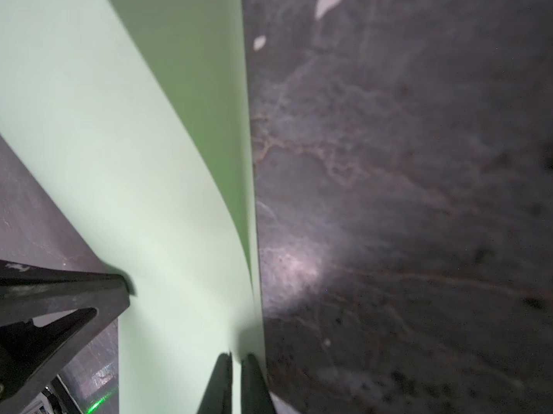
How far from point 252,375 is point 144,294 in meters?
0.07

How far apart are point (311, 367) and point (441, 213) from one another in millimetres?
55

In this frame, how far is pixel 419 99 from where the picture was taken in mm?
50

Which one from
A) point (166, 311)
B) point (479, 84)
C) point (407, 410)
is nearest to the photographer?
point (479, 84)

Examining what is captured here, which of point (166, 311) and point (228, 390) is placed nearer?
point (228, 390)

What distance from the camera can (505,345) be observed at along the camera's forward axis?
54 mm

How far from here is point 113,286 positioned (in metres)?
0.12

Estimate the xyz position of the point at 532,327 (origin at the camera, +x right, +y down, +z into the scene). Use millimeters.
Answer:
(43, 20, 51)

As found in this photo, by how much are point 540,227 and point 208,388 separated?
0.08 metres

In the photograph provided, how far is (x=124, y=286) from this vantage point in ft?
0.40

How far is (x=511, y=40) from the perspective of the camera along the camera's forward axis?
44 mm

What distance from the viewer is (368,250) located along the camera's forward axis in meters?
0.06

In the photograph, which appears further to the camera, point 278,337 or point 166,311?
point 166,311

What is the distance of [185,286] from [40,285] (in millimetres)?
72

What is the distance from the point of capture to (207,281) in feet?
0.29

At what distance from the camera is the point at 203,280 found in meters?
0.09

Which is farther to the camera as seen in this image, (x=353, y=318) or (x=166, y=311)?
(x=166, y=311)

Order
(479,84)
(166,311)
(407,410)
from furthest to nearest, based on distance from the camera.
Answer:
(166,311) > (407,410) > (479,84)

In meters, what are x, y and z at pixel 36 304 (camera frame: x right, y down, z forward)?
(-0.103, 0.039, 0.096)

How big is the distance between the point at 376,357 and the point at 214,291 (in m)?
0.05

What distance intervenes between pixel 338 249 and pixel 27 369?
0.491 ft

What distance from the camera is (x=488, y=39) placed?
1.77 inches

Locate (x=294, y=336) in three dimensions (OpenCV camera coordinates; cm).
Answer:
(0.5, 3.7, 7.9)
